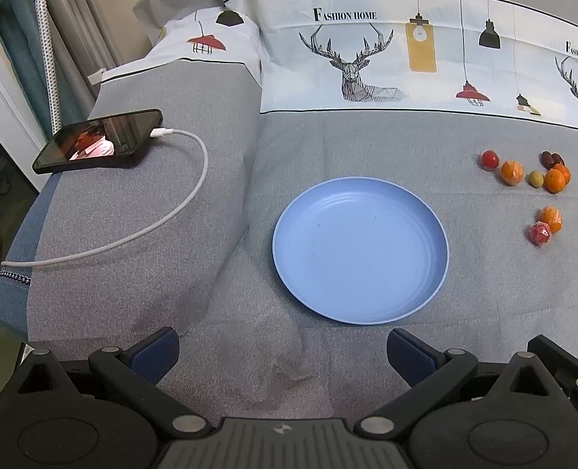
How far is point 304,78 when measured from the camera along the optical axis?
1.994ft

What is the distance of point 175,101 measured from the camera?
1.162ft

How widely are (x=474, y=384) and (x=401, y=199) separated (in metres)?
0.333

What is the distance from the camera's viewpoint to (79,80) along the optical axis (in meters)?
0.639

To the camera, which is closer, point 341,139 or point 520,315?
point 520,315

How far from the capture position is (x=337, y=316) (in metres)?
0.317

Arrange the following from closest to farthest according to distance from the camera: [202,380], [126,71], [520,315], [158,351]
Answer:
[158,351]
[202,380]
[520,315]
[126,71]

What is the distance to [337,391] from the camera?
28.1cm

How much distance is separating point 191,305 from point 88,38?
2.926ft

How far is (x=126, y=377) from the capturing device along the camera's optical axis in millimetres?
73

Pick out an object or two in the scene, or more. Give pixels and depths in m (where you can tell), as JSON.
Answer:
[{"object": "phone", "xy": [99, 141], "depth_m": 0.284}, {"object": "white cable", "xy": [184, 203]}, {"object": "plate", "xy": [295, 267], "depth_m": 0.356}, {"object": "pillow", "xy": [122, 245]}]

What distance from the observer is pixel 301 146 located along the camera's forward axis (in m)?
0.497

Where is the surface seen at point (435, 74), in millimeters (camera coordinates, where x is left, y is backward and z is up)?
(-306, -563, 342)

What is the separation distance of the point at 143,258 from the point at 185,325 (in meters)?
0.064

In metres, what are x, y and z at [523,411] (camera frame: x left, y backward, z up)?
(-0.056, -0.051, -0.041)

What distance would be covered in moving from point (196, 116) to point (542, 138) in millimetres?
612

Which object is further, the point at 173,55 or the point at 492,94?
the point at 492,94

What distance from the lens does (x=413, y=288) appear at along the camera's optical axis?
0.328 m
